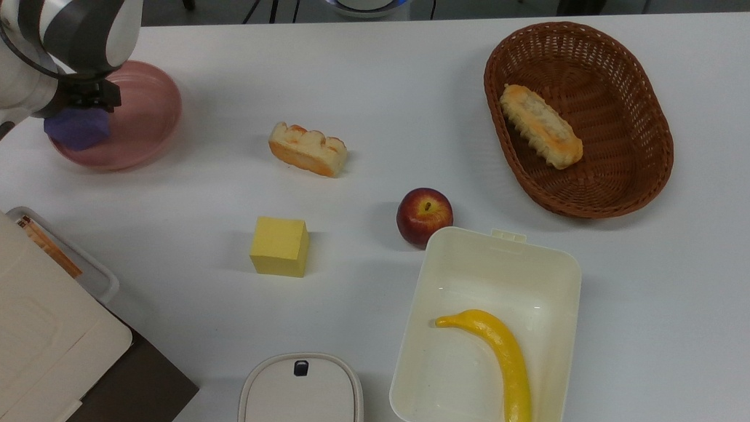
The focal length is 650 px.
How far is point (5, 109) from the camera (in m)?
0.728
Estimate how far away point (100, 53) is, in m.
0.653
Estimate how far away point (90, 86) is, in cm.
83.6
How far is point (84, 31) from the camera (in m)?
0.632
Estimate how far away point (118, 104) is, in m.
0.887
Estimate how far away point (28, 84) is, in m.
0.707
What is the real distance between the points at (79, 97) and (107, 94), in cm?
3.3
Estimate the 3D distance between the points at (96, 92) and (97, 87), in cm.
0.6
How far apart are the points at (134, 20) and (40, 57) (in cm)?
14.0
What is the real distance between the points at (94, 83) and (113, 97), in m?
0.037
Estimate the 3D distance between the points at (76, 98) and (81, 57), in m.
0.217
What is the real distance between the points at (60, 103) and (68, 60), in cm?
17.1
